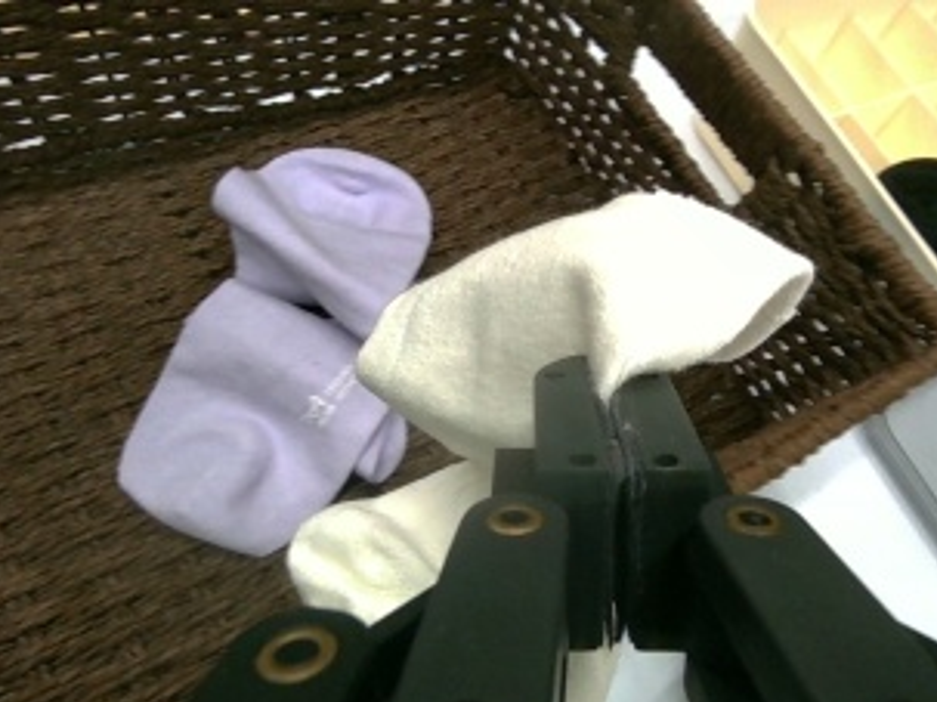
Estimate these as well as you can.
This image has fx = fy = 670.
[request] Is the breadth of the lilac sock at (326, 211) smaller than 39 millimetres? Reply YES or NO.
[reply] NO
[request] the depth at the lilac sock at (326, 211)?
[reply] 303 millimetres
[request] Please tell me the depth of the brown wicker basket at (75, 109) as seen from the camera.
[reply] 276 millimetres
